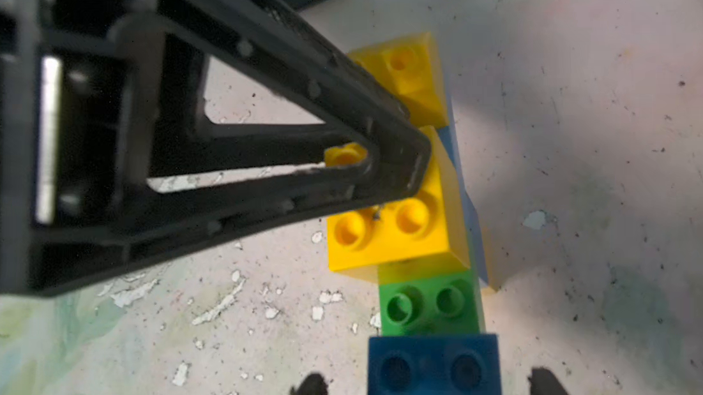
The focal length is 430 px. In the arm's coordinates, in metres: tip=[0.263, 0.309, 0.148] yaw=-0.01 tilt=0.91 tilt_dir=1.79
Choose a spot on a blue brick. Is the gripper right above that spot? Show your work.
Blue brick: pixel (433, 378)
Spot straight below the gripper: (424, 388)
Offset right in the picture ≈ 0.001 m
Offset up in the picture ≈ 0.002 m
Picture right, in the arm's axes = (cos(yaw), sin(yaw)) = (cos(-0.01), sin(-0.01)) = (1.000, -0.010)
Picture up, in the arm's axes = (-sin(yaw), cos(yaw)) = (0.010, 1.000)
Move = offset right · picture right + offset up · picture up = 0.001 · (1.000, -0.010) + 0.002 · (0.010, 1.000) = (0.001, 0.002) m
Goal = tip + move = (0.263, 0.309) + (0.001, 0.002) = (0.264, 0.311) m
Length of the move = √(0.001² + 0.002²) = 0.002 m
Lined up (within 0.02 m)? 0.002 < 0.02, so yes
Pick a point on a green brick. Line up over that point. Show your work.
Green brick: pixel (430, 306)
Spot straight below the gripper: (424, 388)
Offset right in the picture ≈ -0.004 m
Offset up in the picture ≈ 0.018 m
Picture right, in the arm's axes = (cos(yaw), sin(yaw)) = (cos(-0.01), sin(-0.01)) = (1.000, -0.010)
Picture up, in the arm's axes = (-sin(yaw), cos(yaw)) = (0.010, 1.000)
Move = offset right · picture right + offset up · picture up = -0.004 · (1.000, -0.010) + 0.018 · (0.010, 1.000) = (-0.004, 0.018) m
Goal = tip + move = (0.263, 0.309) + (-0.004, 0.018) = (0.259, 0.327) m
Length of the move = √((-0.004)² + 0.018²) = 0.018 m
Lined up before moving (within 0.02 m)? 0.018 < 0.02, so yes
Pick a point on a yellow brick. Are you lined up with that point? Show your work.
Yellow brick: pixel (404, 61)
Spot straight below the gripper: (424, 388)
Offset right in the picture ≈ -0.008 m
Offset up in the picture ≈ 0.085 m
Picture right, in the arm's axes = (cos(yaw), sin(yaw)) = (cos(-0.01), sin(-0.01)) = (1.000, -0.010)
Picture up, in the arm's axes = (-sin(yaw), cos(yaw)) = (0.010, 1.000)
Move = offset right · picture right + offset up · picture up = -0.008 · (1.000, -0.010) + 0.085 · (0.010, 1.000) = (-0.007, 0.085) m
Goal = tip + move = (0.263, 0.309) + (-0.007, 0.085) = (0.256, 0.394) m
Length of the move = √((-0.007)² + 0.085²) = 0.085 m
Lined up (within 0.02 m)? 0.085 ≥ 0.02, so no
